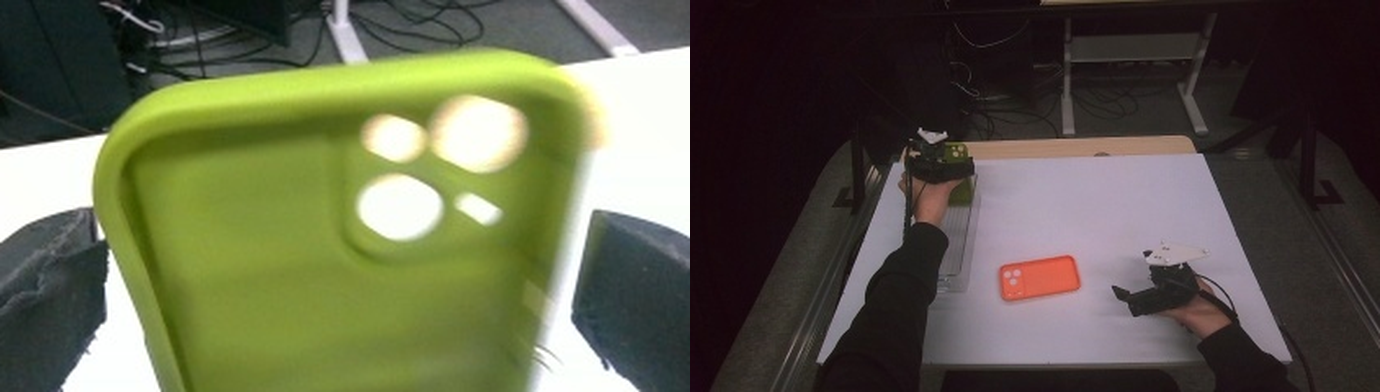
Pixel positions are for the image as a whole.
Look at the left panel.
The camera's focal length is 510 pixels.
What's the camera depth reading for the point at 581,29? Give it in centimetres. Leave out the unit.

157.8

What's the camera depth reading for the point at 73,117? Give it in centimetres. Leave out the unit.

117.3

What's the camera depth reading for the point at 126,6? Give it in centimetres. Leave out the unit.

126.2

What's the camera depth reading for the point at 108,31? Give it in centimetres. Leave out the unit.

107.9

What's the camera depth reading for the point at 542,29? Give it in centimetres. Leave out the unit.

158.0

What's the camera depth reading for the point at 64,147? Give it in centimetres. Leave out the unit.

30.9

